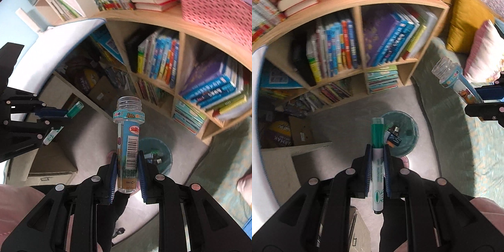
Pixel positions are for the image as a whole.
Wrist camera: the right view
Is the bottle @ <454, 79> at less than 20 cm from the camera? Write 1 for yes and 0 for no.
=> 1
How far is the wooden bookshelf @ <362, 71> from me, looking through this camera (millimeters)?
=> about 519 mm
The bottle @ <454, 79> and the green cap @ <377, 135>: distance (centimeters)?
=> about 10 cm
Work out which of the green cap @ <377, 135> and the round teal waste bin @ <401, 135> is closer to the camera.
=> the green cap
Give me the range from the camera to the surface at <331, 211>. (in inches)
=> about 2 in
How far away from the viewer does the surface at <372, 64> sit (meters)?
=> about 0.49 m
